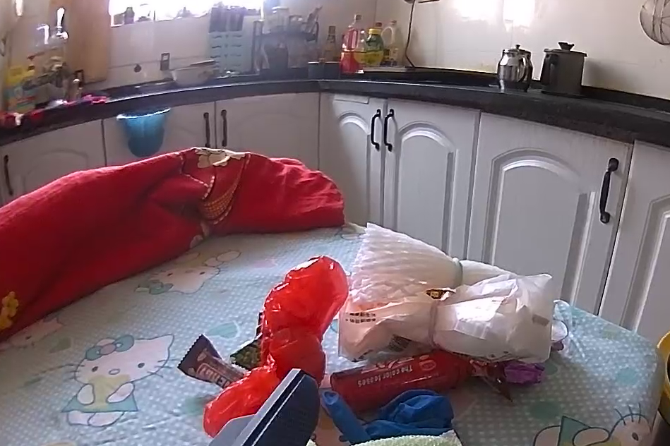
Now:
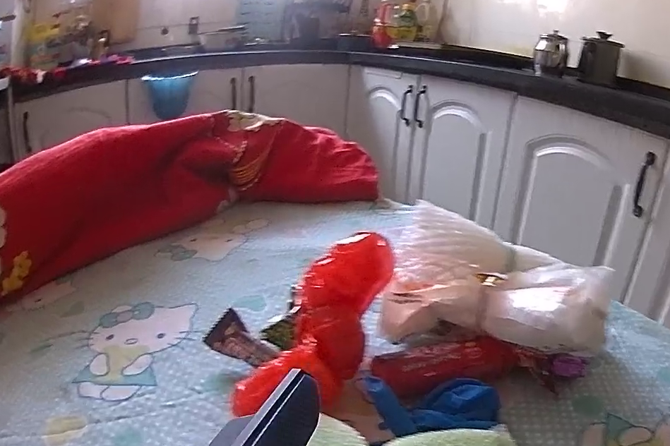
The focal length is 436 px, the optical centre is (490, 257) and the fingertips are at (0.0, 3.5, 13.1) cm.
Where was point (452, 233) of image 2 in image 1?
[401, 253]
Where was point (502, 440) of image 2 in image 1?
[450, 445]
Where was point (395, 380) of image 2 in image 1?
[352, 394]
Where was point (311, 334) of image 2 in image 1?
[272, 355]
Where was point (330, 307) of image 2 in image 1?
[288, 329]
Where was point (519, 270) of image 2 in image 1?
[466, 284]
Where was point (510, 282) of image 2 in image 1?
[458, 296]
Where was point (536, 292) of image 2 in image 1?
[477, 303]
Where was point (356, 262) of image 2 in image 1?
[310, 285]
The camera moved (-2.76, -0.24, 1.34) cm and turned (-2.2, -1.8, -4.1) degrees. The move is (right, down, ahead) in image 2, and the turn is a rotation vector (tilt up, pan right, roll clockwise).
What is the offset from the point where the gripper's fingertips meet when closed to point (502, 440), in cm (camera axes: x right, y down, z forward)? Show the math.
Same point in image 1: (450, 445)
Lens distortion: too large to triangulate
Depth ≈ 20.8 cm
Right of the camera ≈ 0.6 cm
Down from the camera ≈ 9.3 cm
Offset = (right, down, depth) - fingertips = (0.6, 9.3, 20.8) - (0.0, 3.5, 13.1) = (0.6, 5.8, 7.7) cm
Between the fingers? no
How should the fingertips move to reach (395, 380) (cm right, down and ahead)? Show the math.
Same point in image 1: (352, 394)
Lens distortion: too large to triangulate
Depth ≈ 24.8 cm
Right of the camera ≈ -5.6 cm
Down from the camera ≈ 7.3 cm
Offset = (right, down, depth) - fingertips = (-5.6, 7.3, 24.8) - (0.0, 3.5, 13.1) = (-5.6, 3.8, 11.7) cm
Between the fingers? no
